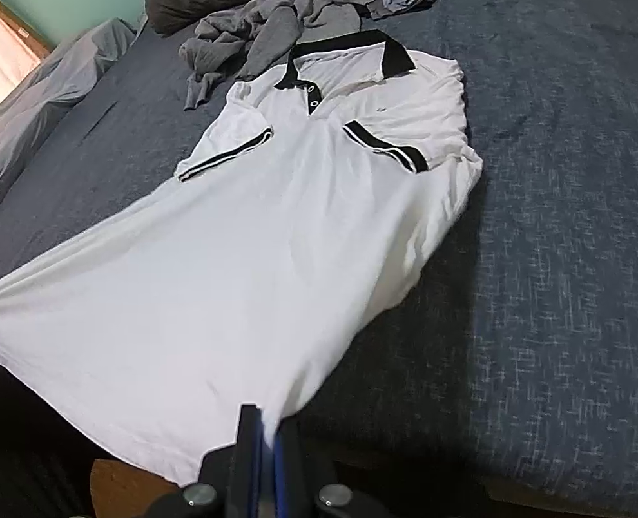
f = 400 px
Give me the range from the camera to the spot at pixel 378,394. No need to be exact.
From where the picture was taken, the spot at pixel 378,394 is about 12 in away.

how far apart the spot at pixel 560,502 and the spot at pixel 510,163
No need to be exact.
A string stretched from the spot at pixel 560,502 to the spot at pixel 510,163 would measure 14 in.

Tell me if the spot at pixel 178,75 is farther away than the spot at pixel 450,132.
yes

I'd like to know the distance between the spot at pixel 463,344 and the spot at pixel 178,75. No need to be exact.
Between the spot at pixel 463,344 and the spot at pixel 178,75, the distance is 37 in.

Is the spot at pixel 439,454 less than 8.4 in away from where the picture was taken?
no

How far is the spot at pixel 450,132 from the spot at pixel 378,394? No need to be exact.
The Euclidean distance from the spot at pixel 450,132 to the spot at pixel 378,394 measures 12 in.

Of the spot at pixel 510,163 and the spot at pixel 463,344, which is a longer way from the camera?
Of the spot at pixel 510,163 and the spot at pixel 463,344, the one with the larger depth is the spot at pixel 510,163.

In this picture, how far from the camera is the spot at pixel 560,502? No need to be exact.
The camera is separated from the spot at pixel 560,502 by 9 in.

